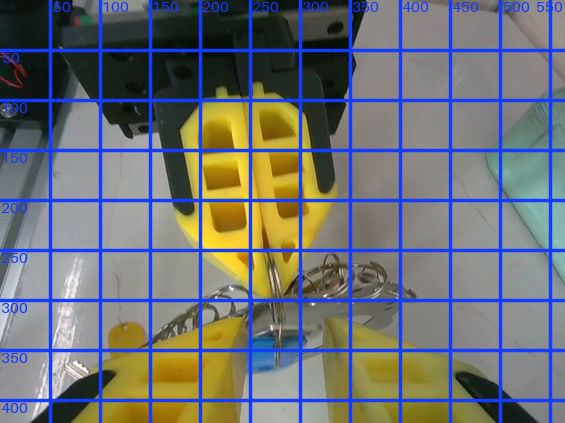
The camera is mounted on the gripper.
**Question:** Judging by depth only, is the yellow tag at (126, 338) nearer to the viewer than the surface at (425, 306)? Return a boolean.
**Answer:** True

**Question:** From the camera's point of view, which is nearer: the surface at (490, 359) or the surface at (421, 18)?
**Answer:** The surface at (490, 359)

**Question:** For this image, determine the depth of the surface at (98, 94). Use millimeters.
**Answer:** Approx. 120 mm

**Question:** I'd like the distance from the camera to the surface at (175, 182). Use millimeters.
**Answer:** Approx. 102 mm

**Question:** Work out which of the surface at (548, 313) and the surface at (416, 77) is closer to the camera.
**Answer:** The surface at (548, 313)

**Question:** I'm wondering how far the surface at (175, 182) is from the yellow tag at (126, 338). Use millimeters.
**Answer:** Approx. 183 mm

